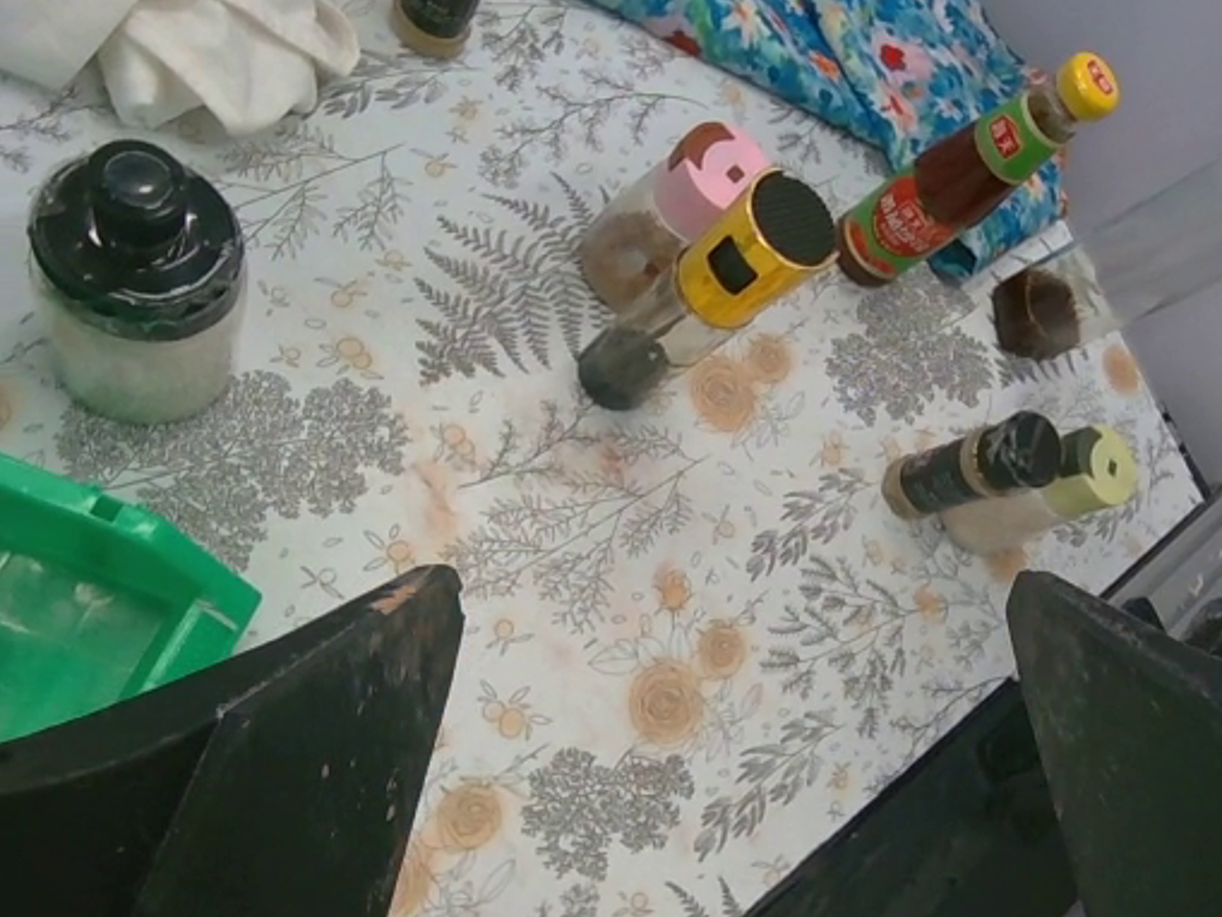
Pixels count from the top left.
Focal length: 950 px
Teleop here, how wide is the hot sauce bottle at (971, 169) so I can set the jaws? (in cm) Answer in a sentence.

The width of the hot sauce bottle at (971, 169) is 4.3 centimetres.

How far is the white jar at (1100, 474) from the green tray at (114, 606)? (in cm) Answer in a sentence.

The 3D distance between the white jar at (1100, 474) and the green tray at (114, 606) comes to 46.5 centimetres.

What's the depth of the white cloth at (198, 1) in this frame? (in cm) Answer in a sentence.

In camera coordinates, the white cloth at (198, 1) has a depth of 37.3 centimetres.

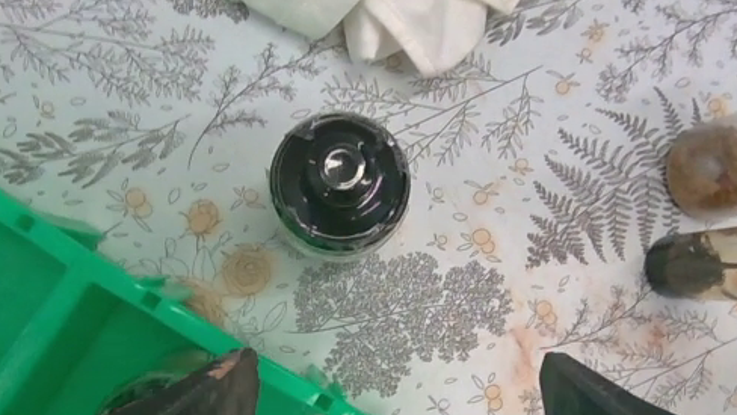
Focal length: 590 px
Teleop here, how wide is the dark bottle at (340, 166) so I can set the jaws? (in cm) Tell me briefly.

The width of the dark bottle at (340, 166) is 5.6 centimetres.

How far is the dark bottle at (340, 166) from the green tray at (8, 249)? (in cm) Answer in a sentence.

The 3D distance between the dark bottle at (340, 166) and the green tray at (8, 249) comes to 21.4 centimetres.

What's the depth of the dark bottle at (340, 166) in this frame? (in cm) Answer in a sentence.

In camera coordinates, the dark bottle at (340, 166) has a depth of 22.9 centimetres.

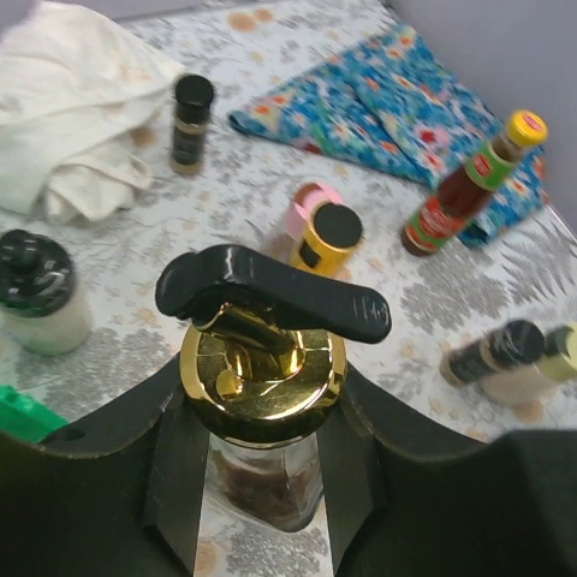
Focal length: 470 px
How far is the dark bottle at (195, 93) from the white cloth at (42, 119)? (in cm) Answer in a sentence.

The 3D distance between the dark bottle at (195, 93) and the white cloth at (42, 119) comes to 14.4 centimetres.

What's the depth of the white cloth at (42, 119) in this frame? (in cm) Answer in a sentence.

In camera coordinates, the white cloth at (42, 119) has a depth of 43.4 centimetres.

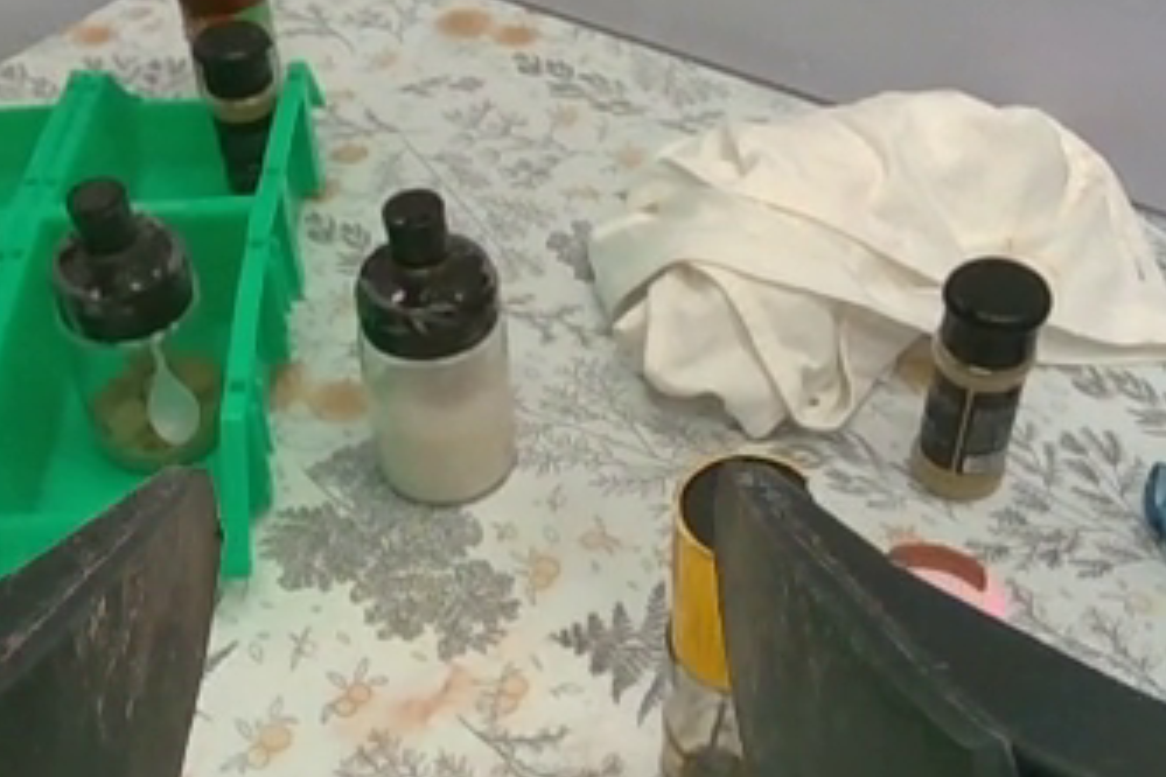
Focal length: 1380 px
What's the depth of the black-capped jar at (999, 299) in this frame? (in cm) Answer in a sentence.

In camera coordinates, the black-capped jar at (999, 299) has a depth of 53.4 centimetres.

